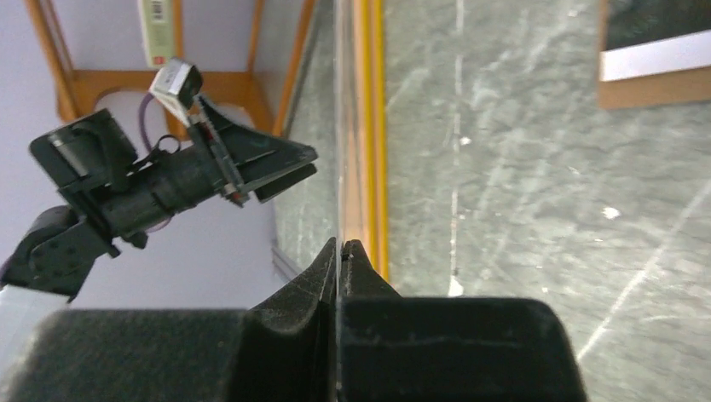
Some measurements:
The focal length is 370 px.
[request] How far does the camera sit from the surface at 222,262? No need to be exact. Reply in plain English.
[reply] The distance between the lens and the surface at 222,262 is 75 centimetres.
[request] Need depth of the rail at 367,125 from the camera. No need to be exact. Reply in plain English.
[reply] In this image, the depth of the rail at 367,125 is roughly 37 centimetres.
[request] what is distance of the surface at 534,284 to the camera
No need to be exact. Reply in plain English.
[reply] The depth at the surface at 534,284 is 25 centimetres.
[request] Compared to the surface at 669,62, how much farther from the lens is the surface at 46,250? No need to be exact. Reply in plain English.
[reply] The extra depth of the surface at 46,250 over the surface at 669,62 is 16 centimetres.
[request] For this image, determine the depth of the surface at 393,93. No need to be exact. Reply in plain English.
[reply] Measured from the camera, the surface at 393,93 is 35 centimetres away.
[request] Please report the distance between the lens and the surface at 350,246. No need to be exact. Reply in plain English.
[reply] The distance between the lens and the surface at 350,246 is 13 centimetres.
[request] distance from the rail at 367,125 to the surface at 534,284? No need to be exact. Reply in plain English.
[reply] The rail at 367,125 and the surface at 534,284 sit about 21 centimetres from each other.
